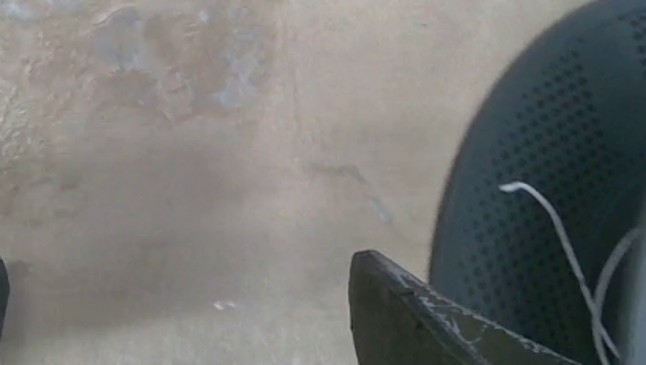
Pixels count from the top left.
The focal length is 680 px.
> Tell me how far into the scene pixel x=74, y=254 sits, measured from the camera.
Approx. 16.2 centimetres
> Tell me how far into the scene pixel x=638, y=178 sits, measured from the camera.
Approx. 23.2 centimetres
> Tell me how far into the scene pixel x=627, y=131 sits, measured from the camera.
Approx. 22.8 centimetres
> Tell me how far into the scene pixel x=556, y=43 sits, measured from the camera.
Approx. 22.0 centimetres
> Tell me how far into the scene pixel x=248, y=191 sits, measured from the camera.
Approx. 18.3 centimetres
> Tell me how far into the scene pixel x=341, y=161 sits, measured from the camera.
Approx. 19.5 centimetres
